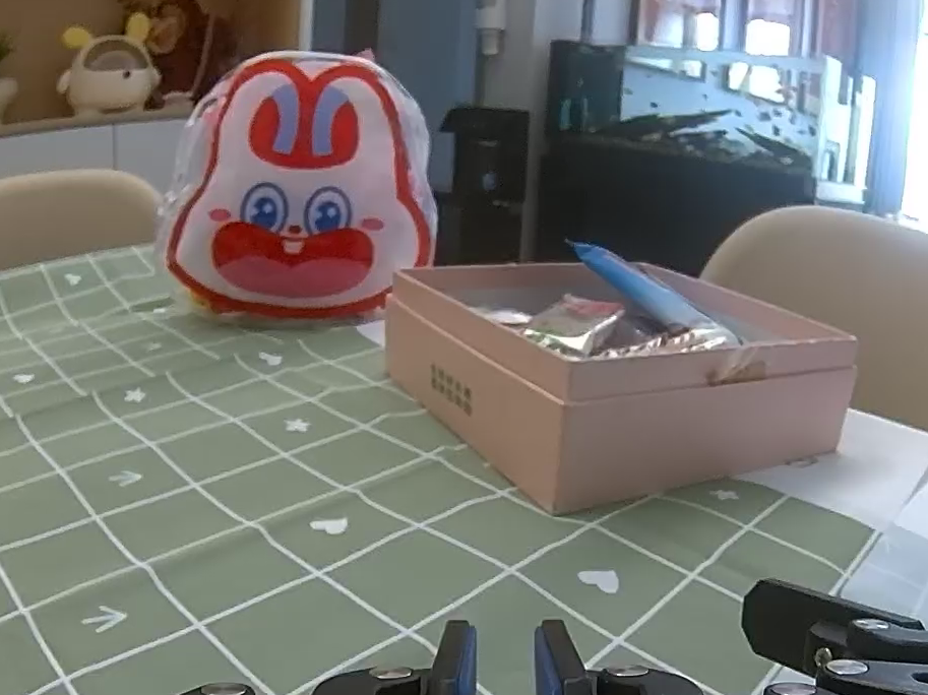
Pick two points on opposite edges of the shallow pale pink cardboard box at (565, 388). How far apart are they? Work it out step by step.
True span ≈ 25.6 cm
Edge pixels: (404, 388), (853, 388)
Span in the image = 853 − 404 = 449 px
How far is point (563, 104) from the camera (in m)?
2.280
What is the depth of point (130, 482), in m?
0.319
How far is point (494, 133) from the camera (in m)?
2.389
